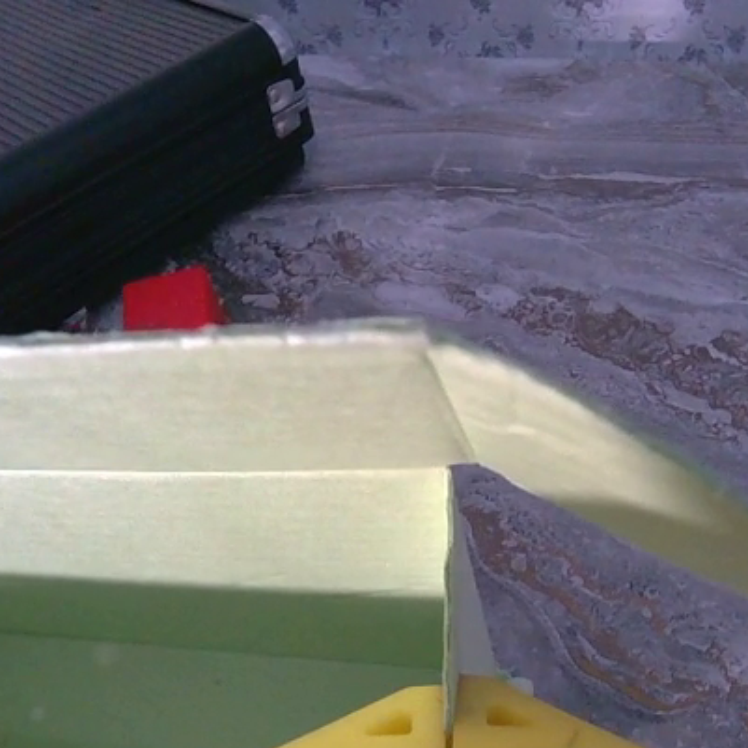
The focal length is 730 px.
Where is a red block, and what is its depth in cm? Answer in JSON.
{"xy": [178, 299], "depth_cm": 24.8}
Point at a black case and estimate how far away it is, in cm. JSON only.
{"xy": [36, 148], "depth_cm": 24.8}
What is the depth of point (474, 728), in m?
0.079
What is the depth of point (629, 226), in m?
0.299
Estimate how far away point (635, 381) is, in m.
0.249
